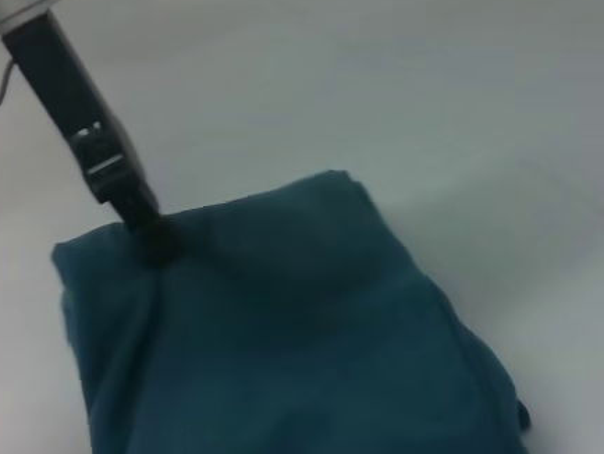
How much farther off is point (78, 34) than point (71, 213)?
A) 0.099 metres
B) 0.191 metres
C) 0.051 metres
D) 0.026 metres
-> B) 0.191 metres
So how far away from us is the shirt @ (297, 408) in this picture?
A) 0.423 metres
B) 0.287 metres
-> A) 0.423 metres
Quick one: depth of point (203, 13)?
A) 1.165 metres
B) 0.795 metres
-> B) 0.795 metres
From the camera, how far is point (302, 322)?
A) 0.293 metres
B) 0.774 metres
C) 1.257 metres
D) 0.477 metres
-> D) 0.477 metres
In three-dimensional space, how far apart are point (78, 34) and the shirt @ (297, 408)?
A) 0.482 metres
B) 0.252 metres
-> A) 0.482 metres
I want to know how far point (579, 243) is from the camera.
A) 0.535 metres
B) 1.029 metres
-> A) 0.535 metres
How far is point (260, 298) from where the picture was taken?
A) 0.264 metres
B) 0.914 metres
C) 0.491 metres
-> C) 0.491 metres
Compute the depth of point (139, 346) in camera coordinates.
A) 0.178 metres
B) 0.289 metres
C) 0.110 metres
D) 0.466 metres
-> D) 0.466 metres
